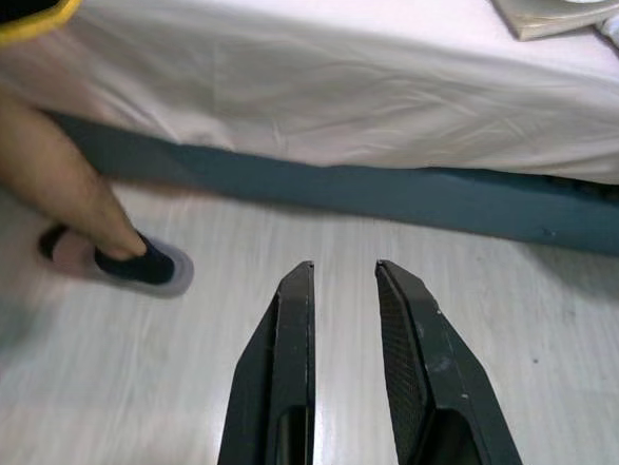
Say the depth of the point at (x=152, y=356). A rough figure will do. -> 0.68 m
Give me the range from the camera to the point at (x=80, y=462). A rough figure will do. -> 0.60 m
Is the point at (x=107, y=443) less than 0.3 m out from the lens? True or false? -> false
